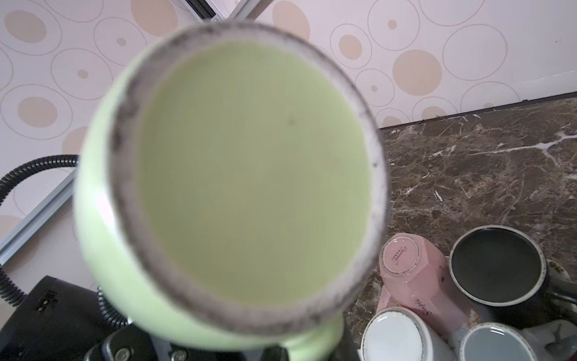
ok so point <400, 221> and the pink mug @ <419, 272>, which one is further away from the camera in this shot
Point <400, 221>.
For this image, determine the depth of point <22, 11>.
Approx. 57.1 cm.
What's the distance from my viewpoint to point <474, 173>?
Approx. 41.9 cm.
